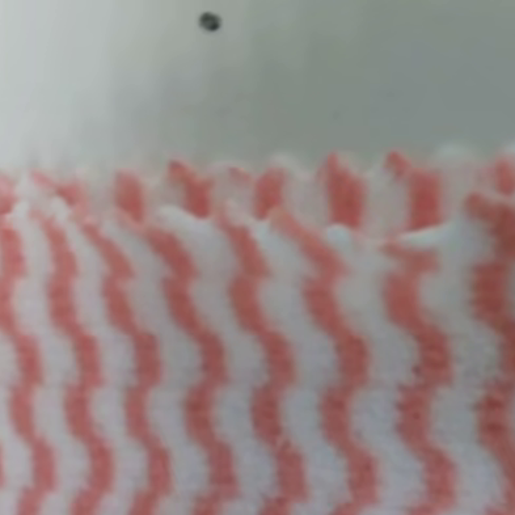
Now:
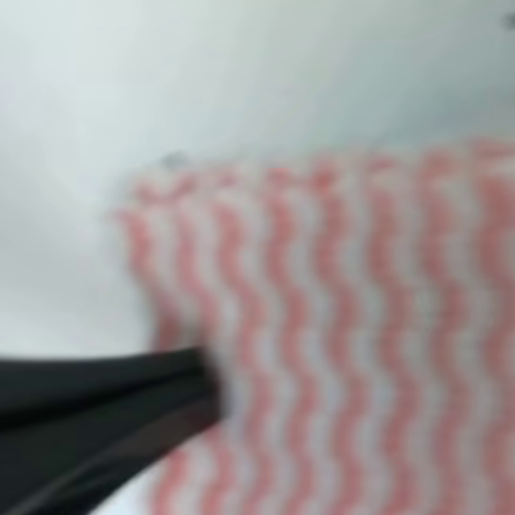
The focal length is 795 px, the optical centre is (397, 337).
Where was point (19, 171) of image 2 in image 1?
out of view
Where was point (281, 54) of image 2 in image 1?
out of view
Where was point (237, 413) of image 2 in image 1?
out of view
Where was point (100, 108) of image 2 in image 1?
out of view
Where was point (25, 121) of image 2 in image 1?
out of view
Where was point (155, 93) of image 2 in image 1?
out of view
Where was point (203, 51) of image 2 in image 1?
out of view
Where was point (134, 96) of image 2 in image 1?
out of view
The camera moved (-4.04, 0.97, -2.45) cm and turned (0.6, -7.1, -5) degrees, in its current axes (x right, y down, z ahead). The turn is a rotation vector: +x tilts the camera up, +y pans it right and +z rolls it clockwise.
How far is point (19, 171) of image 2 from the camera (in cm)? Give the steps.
Same point in image 1: out of view, so can't triangulate
Estimated depth ≈ 25.1 cm
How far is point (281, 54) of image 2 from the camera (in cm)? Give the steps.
Same point in image 1: out of view, so can't triangulate
Estimated depth ≈ 20.6 cm
